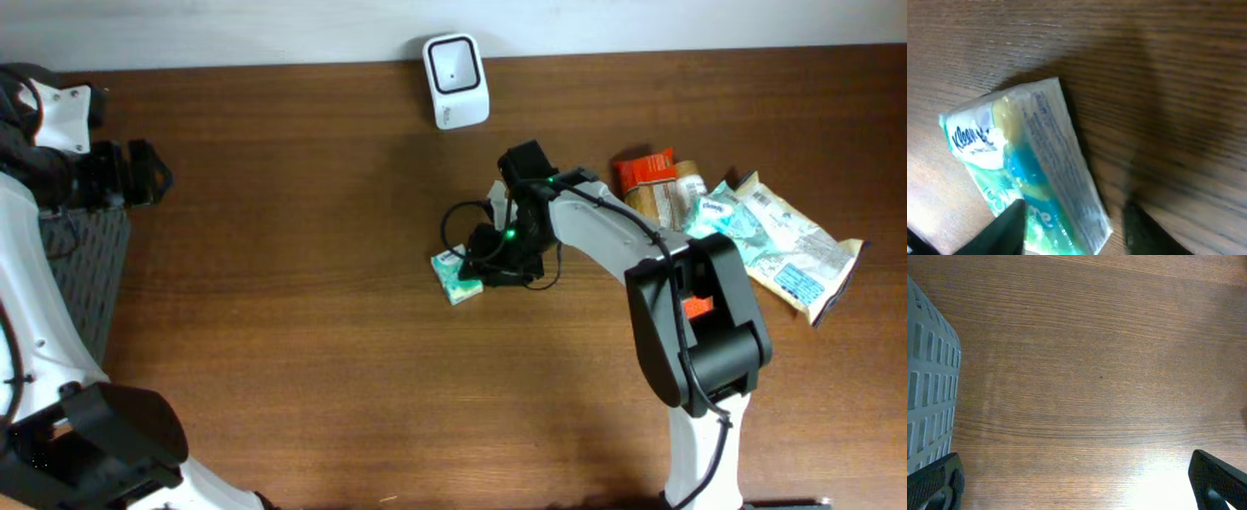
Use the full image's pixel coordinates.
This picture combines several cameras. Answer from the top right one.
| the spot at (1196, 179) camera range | 7.7 cm |
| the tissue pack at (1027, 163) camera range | 7.4 cm |
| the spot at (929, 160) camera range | 20.7 cm |
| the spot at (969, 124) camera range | 8.1 cm |
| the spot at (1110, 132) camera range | 8.7 cm |
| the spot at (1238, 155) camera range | 6.7 cm |
